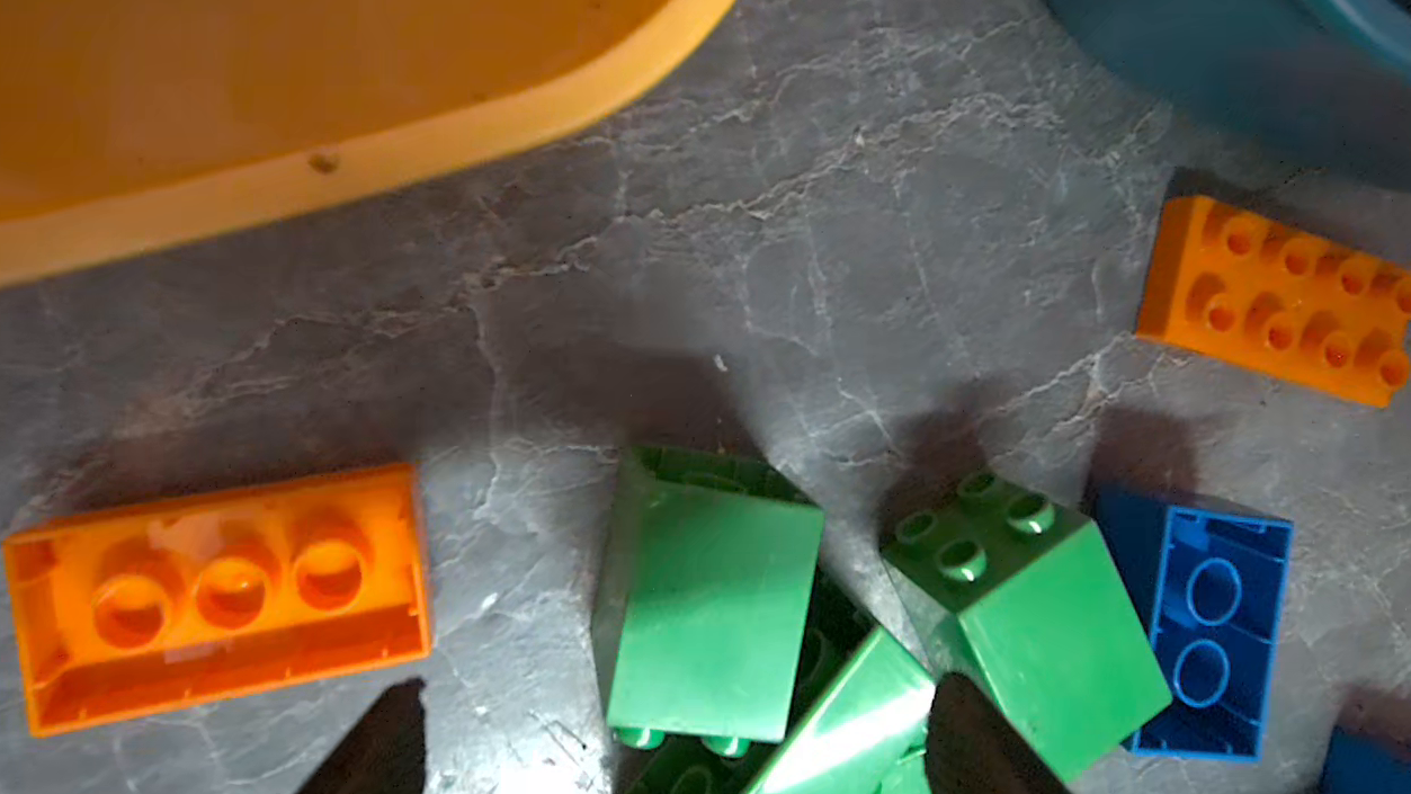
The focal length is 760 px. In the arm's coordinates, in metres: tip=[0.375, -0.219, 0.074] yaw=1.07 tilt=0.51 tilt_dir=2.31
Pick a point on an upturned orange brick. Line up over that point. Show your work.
Upturned orange brick: at (220, 595)
Spot straight below the gripper: (636, 620)
Offset right in the picture: about -0.071 m
Offset up in the picture: about 0.000 m
Picture right, in the arm's axes = (cos(yaw), sin(yaw)) = (cos(1.07), sin(1.07)) = (0.480, 0.877)
Picture up, in the arm's axes = (-sin(yaw), cos(yaw)) = (-0.877, 0.480)
Move = offset right * picture right + offset up * picture up = -0.071 * (0.480, 0.877) + 0.000 * (-0.877, 0.480) = (-0.034, -0.062) m
Target = tip + move = (0.375, -0.219) + (-0.034, -0.062) = (0.341, -0.281) m
Length of the move = sqrt((-0.034)^2 + (-0.062)^2) = 0.071 m
Lined up before the move (within 0.02 m)? 0.071 >= 0.02, so no
